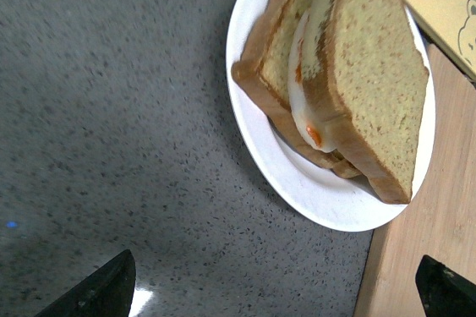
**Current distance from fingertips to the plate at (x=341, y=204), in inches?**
roughly 5.8 inches

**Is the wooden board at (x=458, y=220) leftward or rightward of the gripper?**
Confirmed: right.

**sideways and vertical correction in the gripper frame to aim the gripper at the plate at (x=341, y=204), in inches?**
Move 2.3 inches right and 2.0 inches down.

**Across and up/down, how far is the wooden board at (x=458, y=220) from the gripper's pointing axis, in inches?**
Go 7.9 inches right and 4.4 inches down.

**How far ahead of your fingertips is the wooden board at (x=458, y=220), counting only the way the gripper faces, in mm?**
It's 196 millimeters.

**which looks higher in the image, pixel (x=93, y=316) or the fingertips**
The fingertips are higher in the image.

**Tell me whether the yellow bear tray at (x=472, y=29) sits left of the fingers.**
no

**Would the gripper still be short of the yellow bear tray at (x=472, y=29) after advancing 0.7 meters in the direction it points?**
no

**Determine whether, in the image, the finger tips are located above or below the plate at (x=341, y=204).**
The finger tips appear below the plate at (x=341, y=204) in the image.

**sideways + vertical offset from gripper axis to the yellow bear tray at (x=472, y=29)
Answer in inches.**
Go 10.2 inches right and 1.9 inches up.

